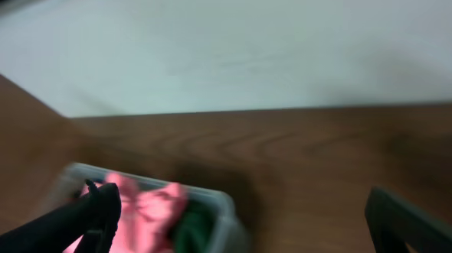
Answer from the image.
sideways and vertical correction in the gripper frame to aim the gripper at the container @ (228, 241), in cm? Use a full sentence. It's 2.2cm to the left and 24.8cm down in the gripper's frame.
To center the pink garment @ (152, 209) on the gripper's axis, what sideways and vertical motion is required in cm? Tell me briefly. 12.0cm to the left and 17.6cm down should do it.
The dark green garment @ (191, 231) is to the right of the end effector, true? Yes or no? No.
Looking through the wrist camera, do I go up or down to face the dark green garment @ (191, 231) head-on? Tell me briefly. Should be down.
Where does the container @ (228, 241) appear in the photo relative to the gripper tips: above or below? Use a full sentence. In the photo, the container @ (228, 241) is below the gripper tips.
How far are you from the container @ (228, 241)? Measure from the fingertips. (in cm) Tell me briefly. That's about 30.7cm.
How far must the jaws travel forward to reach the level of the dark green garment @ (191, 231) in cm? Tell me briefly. The dark green garment @ (191, 231) is 16.2cm ahead.
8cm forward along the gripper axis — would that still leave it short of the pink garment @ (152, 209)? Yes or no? Yes.
